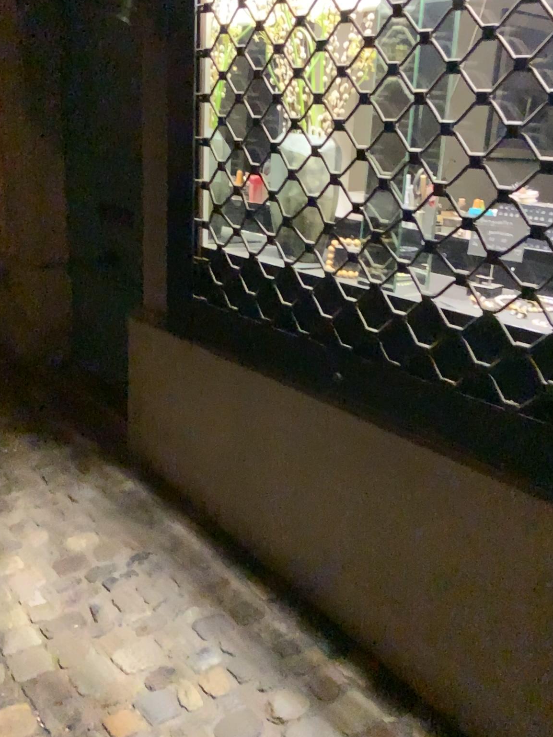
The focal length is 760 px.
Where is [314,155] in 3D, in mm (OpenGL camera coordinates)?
(101, 570, -2031)

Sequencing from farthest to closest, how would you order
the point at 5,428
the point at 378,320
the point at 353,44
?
1. the point at 5,428
2. the point at 353,44
3. the point at 378,320

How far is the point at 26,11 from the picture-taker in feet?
10.7

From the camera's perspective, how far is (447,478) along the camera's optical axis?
170cm

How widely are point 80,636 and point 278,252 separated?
114 centimetres

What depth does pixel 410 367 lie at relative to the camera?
1776 millimetres

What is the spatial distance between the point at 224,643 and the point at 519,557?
32.0 inches

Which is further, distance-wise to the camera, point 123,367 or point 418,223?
point 123,367

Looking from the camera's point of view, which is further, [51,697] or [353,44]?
[353,44]

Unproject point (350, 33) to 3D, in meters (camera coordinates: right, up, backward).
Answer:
(0.19, 0.88, -1.98)

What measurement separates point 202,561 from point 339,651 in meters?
0.52

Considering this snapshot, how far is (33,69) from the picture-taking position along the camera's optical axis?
3.32 m

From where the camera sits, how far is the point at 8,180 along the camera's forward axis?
141 inches

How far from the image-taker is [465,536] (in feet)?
5.49

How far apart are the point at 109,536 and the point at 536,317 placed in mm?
1494

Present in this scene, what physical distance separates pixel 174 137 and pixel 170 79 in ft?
0.58

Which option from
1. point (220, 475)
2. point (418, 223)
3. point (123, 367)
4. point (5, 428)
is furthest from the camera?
point (123, 367)

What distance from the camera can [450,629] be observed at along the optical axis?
1.74 m

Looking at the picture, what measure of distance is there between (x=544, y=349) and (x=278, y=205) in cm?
89

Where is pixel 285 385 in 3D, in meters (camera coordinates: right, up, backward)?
(0.02, -0.05, -2.13)

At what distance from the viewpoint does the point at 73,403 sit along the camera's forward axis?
3280 mm

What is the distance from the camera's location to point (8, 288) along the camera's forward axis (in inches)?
149

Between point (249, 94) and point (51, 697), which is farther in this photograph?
point (249, 94)
